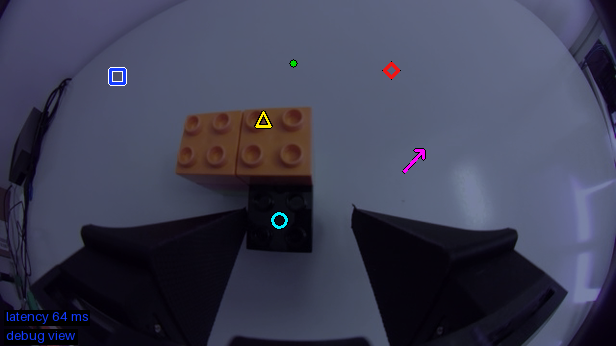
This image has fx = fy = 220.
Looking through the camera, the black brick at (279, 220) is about ten centimetres away.
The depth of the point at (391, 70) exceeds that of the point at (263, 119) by seven centimetres.
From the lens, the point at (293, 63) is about seventeen centimetres away.
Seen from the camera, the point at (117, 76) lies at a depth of twenty-one centimetres.
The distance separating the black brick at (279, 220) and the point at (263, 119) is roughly five centimetres.
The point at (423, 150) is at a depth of fourteen centimetres.
